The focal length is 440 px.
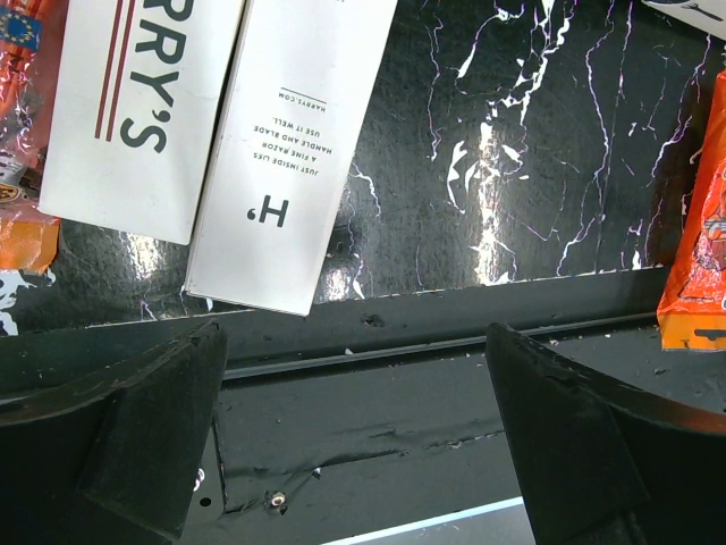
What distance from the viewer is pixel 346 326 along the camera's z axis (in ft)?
0.89

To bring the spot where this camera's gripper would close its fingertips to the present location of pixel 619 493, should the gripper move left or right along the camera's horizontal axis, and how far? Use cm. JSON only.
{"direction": "right", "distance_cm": 4.5}

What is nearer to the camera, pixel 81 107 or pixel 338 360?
pixel 81 107

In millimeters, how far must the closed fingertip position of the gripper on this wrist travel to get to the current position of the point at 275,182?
80

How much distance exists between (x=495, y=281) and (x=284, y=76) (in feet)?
0.55

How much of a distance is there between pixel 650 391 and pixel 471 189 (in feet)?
0.71

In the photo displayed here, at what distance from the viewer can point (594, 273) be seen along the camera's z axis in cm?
28.8

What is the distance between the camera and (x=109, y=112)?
6.51 inches

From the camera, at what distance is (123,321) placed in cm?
22.1

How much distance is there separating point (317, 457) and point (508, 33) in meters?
0.26

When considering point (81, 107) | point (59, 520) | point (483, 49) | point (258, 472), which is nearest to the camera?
point (59, 520)

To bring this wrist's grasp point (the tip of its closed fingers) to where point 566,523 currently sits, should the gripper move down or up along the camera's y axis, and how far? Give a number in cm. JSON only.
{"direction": "down", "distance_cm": 3.3}

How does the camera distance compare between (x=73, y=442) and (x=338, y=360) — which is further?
(x=338, y=360)

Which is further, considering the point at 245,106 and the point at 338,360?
the point at 338,360

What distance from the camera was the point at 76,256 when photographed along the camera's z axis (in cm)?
20.7

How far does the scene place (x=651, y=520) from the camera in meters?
0.07

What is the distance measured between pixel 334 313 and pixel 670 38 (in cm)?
25.6

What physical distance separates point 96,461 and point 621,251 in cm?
30.6

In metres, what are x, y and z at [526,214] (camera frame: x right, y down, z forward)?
(0.097, -0.037, 0.263)

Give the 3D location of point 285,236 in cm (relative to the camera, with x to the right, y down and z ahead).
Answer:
(-3.5, -1.8, 19.6)

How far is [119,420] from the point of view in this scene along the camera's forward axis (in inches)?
3.23

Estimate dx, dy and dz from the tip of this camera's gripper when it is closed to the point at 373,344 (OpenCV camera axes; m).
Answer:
(0.008, 0.023, 0.129)

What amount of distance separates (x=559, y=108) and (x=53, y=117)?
24.6cm

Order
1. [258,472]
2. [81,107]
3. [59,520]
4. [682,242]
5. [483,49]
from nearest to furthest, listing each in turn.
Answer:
[59,520], [81,107], [483,49], [258,472], [682,242]

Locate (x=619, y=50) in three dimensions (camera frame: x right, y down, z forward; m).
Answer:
(0.146, -0.130, 0.251)

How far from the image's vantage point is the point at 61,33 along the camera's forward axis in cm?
16.8

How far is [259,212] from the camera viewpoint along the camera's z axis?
0.625 ft
